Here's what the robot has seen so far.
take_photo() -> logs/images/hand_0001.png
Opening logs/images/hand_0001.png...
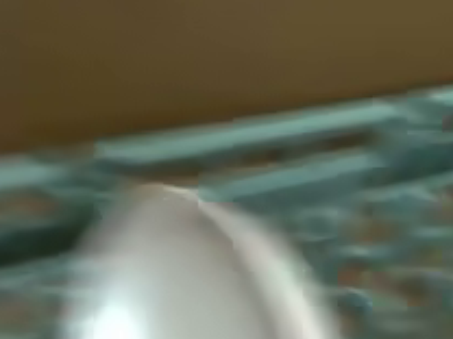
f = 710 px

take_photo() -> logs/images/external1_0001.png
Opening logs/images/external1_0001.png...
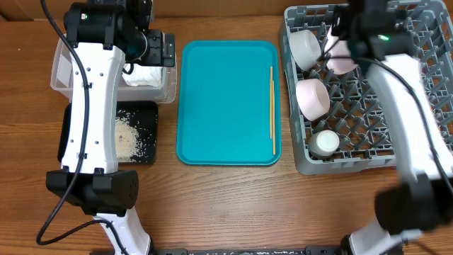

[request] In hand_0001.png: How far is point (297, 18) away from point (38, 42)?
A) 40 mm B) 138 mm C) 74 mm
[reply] B
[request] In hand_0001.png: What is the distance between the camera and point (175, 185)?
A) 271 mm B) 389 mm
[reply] B
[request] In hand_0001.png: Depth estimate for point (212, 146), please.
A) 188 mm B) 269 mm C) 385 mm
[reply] C
